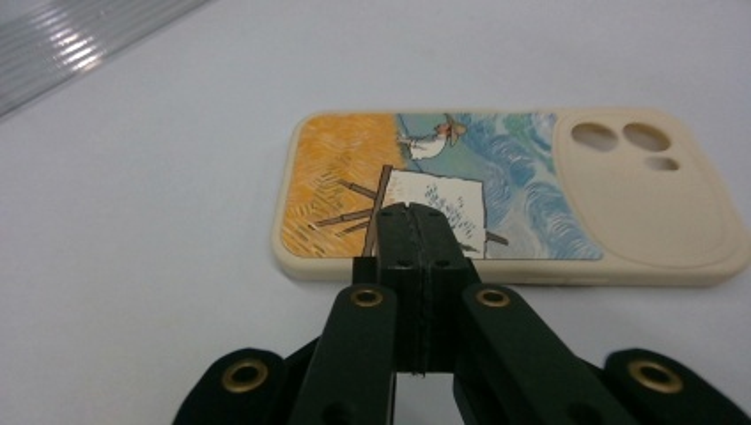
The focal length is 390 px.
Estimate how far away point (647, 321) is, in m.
0.127
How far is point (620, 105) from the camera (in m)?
0.184
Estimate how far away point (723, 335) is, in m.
0.124
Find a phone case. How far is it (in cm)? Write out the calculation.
Pixel: (580, 197)
Edge pixels: (280, 196), (727, 196)
Size in pixels = 727 − 280 = 447 px
Actual size ≈ 16.6 cm
Depth = focal length × actual size / size in pixels = 390 × 16.6 / 447 = 14.5 cm
